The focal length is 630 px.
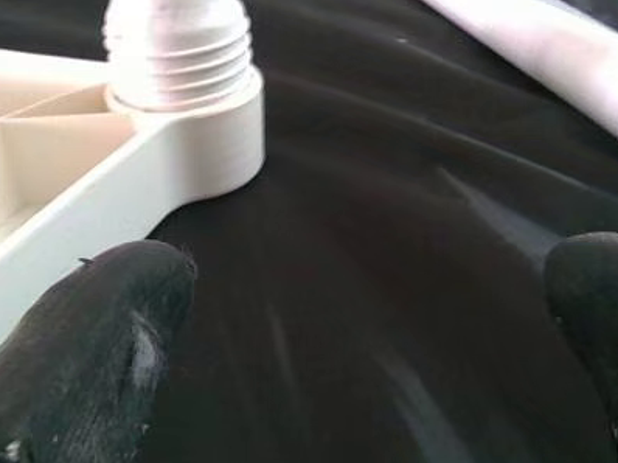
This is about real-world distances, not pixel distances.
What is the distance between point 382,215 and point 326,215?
19mm

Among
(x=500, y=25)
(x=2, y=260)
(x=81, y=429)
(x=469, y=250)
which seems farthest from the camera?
(x=500, y=25)

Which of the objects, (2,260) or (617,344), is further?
(2,260)

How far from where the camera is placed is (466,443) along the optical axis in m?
0.138

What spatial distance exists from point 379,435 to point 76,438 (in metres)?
0.090

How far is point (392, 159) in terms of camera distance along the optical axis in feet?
0.797

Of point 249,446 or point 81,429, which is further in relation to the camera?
point 249,446

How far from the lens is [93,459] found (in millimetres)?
67

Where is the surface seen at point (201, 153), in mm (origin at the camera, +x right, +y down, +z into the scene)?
(-37, -27, 215)

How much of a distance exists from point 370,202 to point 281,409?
9.3 centimetres

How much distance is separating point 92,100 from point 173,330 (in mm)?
165

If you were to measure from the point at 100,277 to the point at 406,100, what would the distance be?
22.8 cm

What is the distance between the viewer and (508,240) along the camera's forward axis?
0.647 feet

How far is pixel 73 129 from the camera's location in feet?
0.696

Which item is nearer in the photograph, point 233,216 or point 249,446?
point 249,446

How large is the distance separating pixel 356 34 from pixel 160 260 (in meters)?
0.293

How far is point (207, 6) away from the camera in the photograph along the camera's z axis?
0.646ft

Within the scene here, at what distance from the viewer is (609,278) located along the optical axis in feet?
0.269

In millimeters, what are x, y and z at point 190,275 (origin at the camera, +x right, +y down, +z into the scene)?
(-18, 7, 95)

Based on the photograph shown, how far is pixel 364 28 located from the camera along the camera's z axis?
362mm

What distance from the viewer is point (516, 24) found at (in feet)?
1.058

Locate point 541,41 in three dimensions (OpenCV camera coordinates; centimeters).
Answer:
(11.4, -9.4, 30.3)

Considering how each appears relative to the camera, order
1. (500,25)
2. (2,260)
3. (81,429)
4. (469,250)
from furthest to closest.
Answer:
(500,25)
(469,250)
(2,260)
(81,429)
